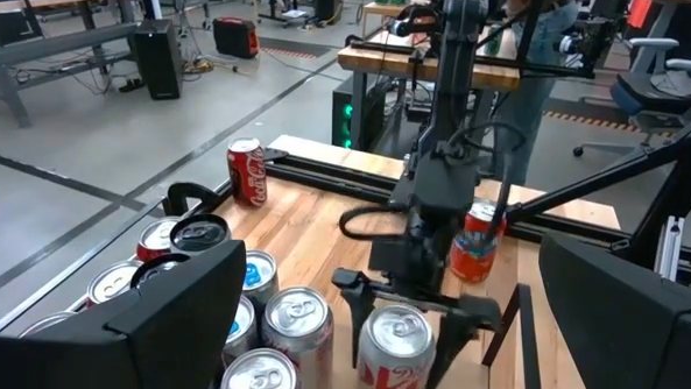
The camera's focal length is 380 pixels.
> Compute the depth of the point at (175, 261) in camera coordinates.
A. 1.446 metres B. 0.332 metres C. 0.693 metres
B
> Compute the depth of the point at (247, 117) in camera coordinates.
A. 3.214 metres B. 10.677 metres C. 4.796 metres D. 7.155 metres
A
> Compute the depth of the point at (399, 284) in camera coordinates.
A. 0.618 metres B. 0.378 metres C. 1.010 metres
B
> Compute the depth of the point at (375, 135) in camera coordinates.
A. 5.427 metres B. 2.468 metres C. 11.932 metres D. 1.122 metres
B
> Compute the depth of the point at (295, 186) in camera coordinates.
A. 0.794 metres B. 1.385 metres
A
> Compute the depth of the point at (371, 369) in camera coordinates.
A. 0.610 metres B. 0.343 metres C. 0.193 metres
B
